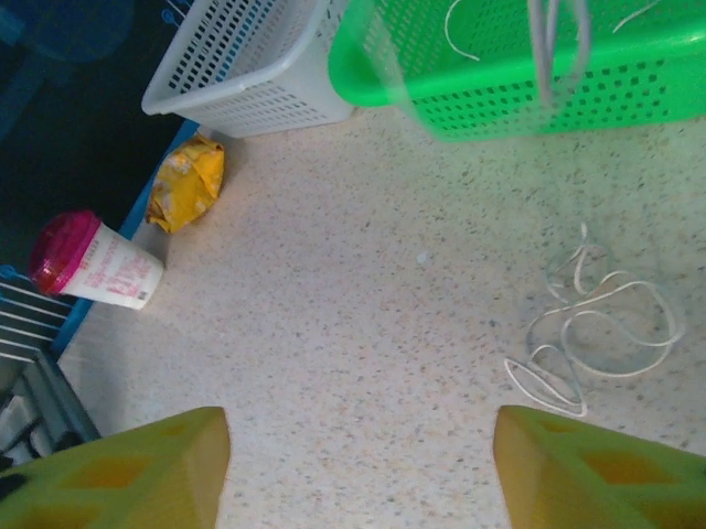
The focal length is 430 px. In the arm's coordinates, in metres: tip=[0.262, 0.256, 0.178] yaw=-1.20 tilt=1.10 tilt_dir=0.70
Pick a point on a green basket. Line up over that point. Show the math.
Green basket: at (458, 38)
Where the gripper would land: (544, 483)
Gap right in the image ≈ 0.011 m, after correcting for the viewing angle (in raw pixels, the point is left of the landing spot)
Gap up in the image ≈ 0.340 m
Image right, in the arm's axes = (cos(yaw), sin(yaw)) = (cos(-1.20), sin(-1.20)) = (0.362, -0.932)
Image up, in the arm's axes = (-sin(yaw), cos(yaw)) = (0.932, 0.362)
Move = gap right · image right + gap up · image up = 0.011 · (0.362, -0.932) + 0.340 · (0.932, 0.362) = (0.321, 0.113) m
Goal = tip + move = (0.262, 0.256) + (0.321, 0.113) = (0.583, 0.369) m
Length of the move = √(0.321² + 0.113²) = 0.340 m
Lined up already (within 0.02 m)? 0.340 ≥ 0.02, so no
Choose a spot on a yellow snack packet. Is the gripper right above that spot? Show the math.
Yellow snack packet: at (189, 182)
Where the gripper would land: (544, 483)
Gap right in the image ≈ -0.298 m
Gap up in the image ≈ 0.312 m
Image right, in the arm's axes = (cos(yaw), sin(yaw)) = (cos(-1.20), sin(-1.20)) = (0.362, -0.932)
Image up, in the arm's axes = (-sin(yaw), cos(yaw)) = (0.932, 0.362)
Move = gap right · image right + gap up · image up = -0.298 · (0.362, -0.932) + 0.312 · (0.932, 0.362) = (0.183, 0.391) m
Goal = tip + move = (0.262, 0.256) + (0.183, 0.391) = (0.445, 0.647) m
Length of the move = √(0.183² + 0.391²) = 0.432 m
Lined up (within 0.02 m)? 0.432 ≥ 0.02, so no
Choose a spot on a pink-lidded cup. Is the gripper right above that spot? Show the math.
Pink-lidded cup: at (94, 266)
Where the gripper would land: (544, 483)
Gap right in the image ≈ -0.371 m
Gap up in the image ≈ 0.210 m
Image right, in the arm's axes = (cos(yaw), sin(yaw)) = (cos(-1.20), sin(-1.20)) = (0.362, -0.932)
Image up, in the arm's axes = (-sin(yaw), cos(yaw)) = (0.932, 0.362)
Move = gap right · image right + gap up · image up = -0.371 · (0.362, -0.932) + 0.210 · (0.932, 0.362) = (0.061, 0.422) m
Goal = tip + move = (0.262, 0.256) + (0.061, 0.422) = (0.323, 0.678) m
Length of the move = √(0.061² + 0.422²) = 0.426 m
Lined up (within 0.02 m)? 0.426 ≥ 0.02, so no
